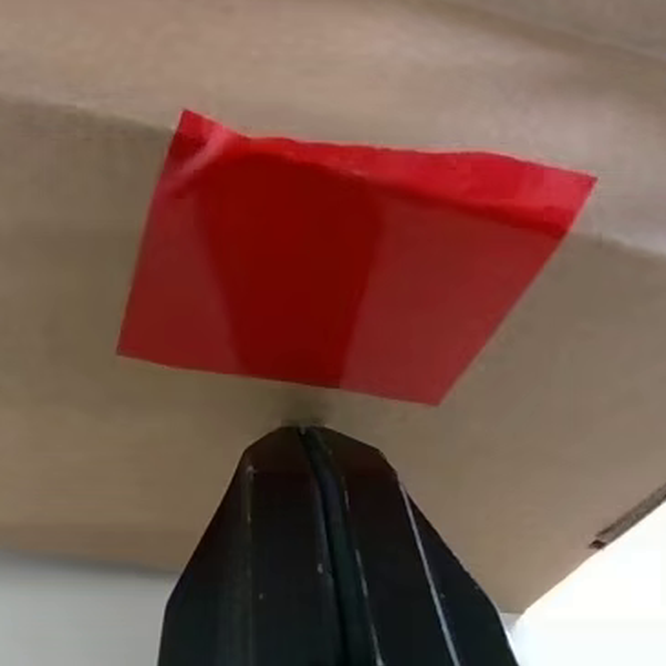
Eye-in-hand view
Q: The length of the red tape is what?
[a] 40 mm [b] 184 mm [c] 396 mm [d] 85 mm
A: a
